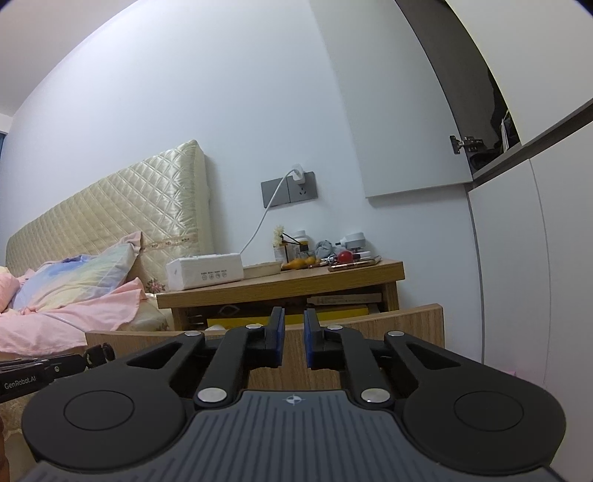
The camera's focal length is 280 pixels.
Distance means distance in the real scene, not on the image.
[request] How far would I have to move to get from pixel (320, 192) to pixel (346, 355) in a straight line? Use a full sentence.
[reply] The real-world distance between pixel (320, 192) and pixel (346, 355) is approximately 778 millimeters.
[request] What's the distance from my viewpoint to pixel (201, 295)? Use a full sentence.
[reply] Relative to the camera, pixel (201, 295) sits at a depth of 408 millimeters.
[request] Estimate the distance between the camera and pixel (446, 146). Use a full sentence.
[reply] From the viewpoint of this photo, pixel (446, 146) is 711 millimeters away.
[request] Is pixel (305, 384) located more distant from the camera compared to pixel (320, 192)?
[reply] no
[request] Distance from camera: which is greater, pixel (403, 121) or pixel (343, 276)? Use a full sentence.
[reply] Comparing pixel (403, 121) with pixel (343, 276), the object at greater depth is pixel (403, 121).
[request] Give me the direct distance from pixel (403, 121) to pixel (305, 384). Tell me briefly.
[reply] Straight-line distance, pixel (403, 121) to pixel (305, 384): 803 millimeters.
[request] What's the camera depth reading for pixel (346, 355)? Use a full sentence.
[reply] The depth of pixel (346, 355) is 75 millimeters.
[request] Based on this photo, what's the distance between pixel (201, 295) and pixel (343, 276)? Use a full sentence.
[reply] The real-world distance between pixel (201, 295) and pixel (343, 276) is approximately 216 millimeters.
